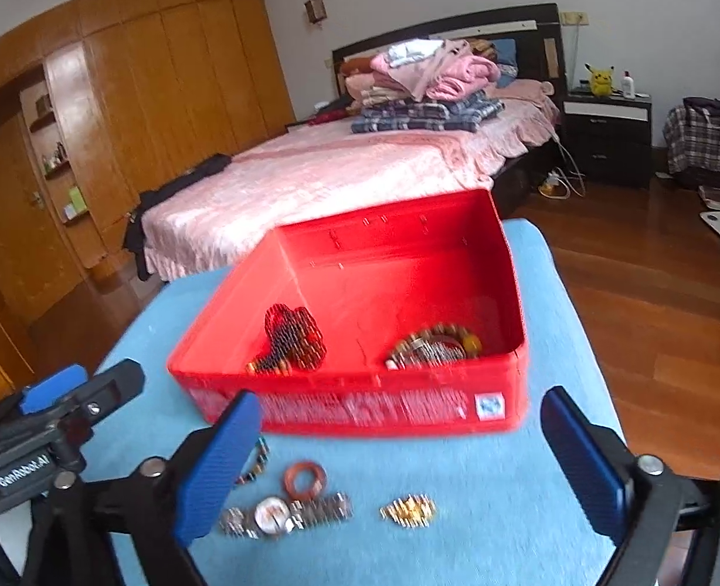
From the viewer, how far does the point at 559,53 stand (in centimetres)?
151.7

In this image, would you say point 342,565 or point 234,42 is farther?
point 234,42

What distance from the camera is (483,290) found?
311mm

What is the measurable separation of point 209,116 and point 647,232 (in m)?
3.465

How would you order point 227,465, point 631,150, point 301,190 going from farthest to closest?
point 631,150 > point 301,190 > point 227,465

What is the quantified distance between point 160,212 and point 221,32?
2.580m

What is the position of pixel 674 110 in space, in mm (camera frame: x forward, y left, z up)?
(1110, -1551, 938)

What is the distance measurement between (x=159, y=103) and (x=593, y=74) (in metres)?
3.246

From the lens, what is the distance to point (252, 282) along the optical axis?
35.5cm

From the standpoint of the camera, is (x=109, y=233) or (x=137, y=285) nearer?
(x=137, y=285)

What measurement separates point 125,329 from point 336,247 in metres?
1.955

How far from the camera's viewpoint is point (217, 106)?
2926 mm

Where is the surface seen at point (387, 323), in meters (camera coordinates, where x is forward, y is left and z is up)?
(0.313, -0.024, -0.027)

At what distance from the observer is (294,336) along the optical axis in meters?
0.295

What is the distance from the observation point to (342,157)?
1163mm

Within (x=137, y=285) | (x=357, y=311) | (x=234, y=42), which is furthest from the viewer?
(x=234, y=42)

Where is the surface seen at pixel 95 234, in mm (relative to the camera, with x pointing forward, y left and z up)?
(2503, 2335, 491)

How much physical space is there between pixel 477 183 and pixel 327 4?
257.0cm

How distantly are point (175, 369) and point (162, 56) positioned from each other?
11.310ft

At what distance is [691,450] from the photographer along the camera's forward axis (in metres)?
0.461

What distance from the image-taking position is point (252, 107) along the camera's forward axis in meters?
3.189

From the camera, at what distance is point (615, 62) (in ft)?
4.408

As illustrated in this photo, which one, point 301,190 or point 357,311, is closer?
point 357,311
